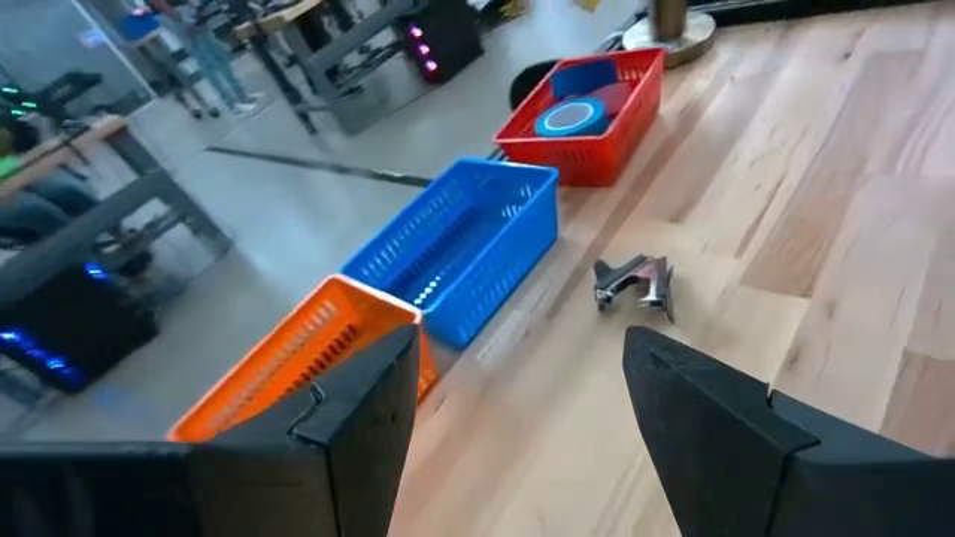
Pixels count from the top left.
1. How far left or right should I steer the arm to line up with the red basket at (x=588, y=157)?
7.6cm to the right.
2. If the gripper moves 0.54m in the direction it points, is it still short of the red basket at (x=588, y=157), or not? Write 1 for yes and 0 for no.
0
